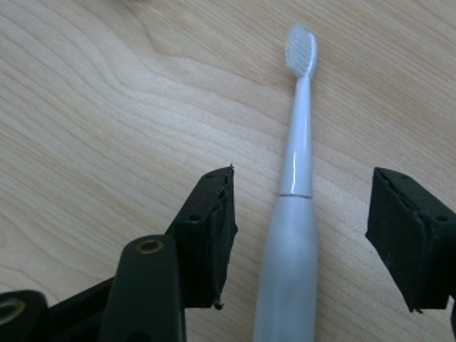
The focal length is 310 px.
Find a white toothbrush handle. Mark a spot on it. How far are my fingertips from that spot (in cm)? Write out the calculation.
Where the fingertips would meet: pixel (300, 188), depth ~ 11.2 cm
White toothbrush handle: pixel (285, 312), depth ~ 12.1 cm
Ahead = object depth - fingertip depth = 12.1 - 11.2 = 0.9 cm
Right of the fingertips ~ -0.5 cm
Down from the fingertips ~ 4.9 cm
Distance = sqrt(ahead**2 + right**2 + down**2) = sqrt(0.9**2 + (-0.5)**2 + 4.9**2) = 5.0 cm
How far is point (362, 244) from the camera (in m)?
0.147
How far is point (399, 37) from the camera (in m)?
0.167
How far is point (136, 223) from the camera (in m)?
0.146
